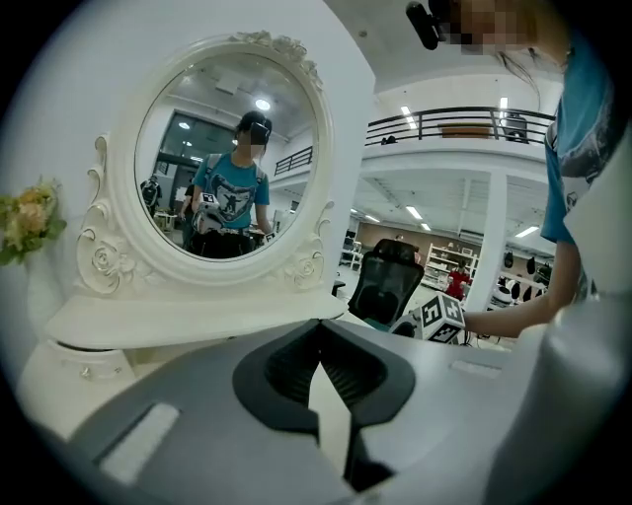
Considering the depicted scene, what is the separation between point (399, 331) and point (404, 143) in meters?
2.757

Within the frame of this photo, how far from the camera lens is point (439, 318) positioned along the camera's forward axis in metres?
0.210

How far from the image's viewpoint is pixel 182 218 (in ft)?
0.833

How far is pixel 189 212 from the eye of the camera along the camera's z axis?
0.262 metres

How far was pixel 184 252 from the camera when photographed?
26.1cm

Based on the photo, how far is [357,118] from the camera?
1.643ft

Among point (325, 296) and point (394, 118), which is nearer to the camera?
point (325, 296)

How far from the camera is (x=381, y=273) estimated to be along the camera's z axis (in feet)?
3.855

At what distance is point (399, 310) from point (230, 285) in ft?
3.789

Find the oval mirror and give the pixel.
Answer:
[228, 163]

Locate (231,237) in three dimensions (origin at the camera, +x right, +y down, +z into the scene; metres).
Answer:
(-0.213, -0.028, 0.340)

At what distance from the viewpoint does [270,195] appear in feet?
1.259

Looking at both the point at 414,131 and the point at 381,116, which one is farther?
the point at 381,116

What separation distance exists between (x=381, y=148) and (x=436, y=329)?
2.925 metres

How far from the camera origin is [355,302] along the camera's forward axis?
1.229 meters

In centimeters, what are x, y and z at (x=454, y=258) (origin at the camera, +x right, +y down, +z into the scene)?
(468.8, 36.2, 406.1)

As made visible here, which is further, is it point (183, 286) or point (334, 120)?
point (334, 120)

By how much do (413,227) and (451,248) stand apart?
1612mm
